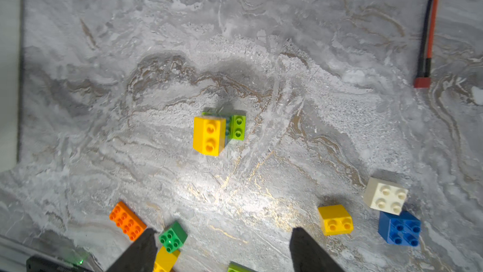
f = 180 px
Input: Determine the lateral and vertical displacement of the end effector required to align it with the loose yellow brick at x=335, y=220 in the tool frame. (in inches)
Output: right 5.4, down 4.0
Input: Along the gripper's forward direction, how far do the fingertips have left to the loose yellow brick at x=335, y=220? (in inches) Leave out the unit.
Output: 3.9
